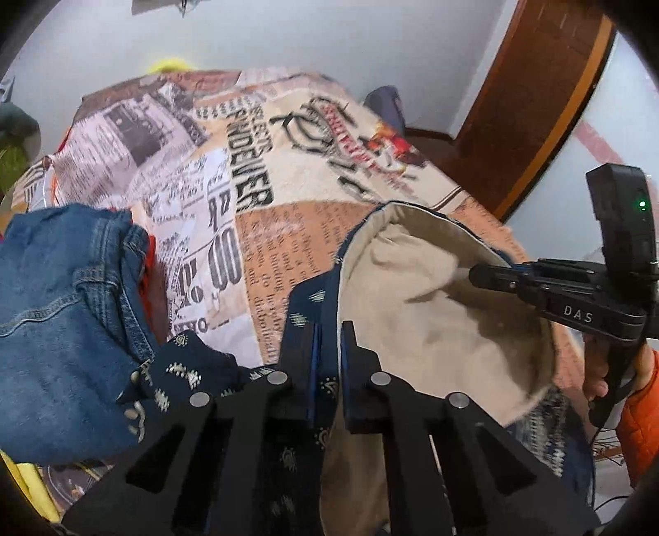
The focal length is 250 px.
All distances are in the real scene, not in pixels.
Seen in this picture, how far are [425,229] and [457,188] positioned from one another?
0.328 m

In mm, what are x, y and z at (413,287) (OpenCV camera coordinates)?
(59, 15, 173)

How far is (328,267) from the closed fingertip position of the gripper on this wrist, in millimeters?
106

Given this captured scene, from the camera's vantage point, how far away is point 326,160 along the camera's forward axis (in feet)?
1.033

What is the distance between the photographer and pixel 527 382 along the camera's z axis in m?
0.151

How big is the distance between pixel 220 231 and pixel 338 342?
0.187 meters

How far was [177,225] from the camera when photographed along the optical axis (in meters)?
0.269

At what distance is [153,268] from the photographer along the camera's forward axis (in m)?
0.236

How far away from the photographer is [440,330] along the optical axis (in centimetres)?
16.9

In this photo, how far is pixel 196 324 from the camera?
0.634 ft

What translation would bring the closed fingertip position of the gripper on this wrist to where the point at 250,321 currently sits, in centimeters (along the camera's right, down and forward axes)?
(-6.5, 1.0, 6.4)

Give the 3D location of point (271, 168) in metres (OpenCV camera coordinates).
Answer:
(-0.070, -0.116, 0.280)

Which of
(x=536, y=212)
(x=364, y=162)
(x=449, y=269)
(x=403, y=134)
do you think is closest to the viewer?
(x=449, y=269)

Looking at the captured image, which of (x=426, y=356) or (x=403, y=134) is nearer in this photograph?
(x=426, y=356)

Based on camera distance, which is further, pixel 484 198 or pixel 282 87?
pixel 484 198

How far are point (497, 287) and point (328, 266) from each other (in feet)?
0.484

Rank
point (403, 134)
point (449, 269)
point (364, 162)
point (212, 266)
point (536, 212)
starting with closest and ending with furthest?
point (449, 269) < point (212, 266) < point (364, 162) < point (536, 212) < point (403, 134)

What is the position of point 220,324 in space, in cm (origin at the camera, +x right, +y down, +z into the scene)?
(-9.1, 4.9, 19.3)

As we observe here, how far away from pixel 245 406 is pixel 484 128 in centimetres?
218.7

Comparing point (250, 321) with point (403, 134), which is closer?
point (250, 321)

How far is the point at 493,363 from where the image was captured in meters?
0.164

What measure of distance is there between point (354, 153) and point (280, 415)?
0.449 metres

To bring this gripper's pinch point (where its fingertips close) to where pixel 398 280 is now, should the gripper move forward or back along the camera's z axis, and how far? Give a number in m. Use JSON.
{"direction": "forward", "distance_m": 0.041}

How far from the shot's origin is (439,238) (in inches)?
7.28

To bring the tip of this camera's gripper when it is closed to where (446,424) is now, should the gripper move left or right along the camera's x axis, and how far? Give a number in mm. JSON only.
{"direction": "right", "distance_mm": 34}

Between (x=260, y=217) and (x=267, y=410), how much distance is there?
0.672 ft

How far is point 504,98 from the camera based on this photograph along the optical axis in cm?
120.9
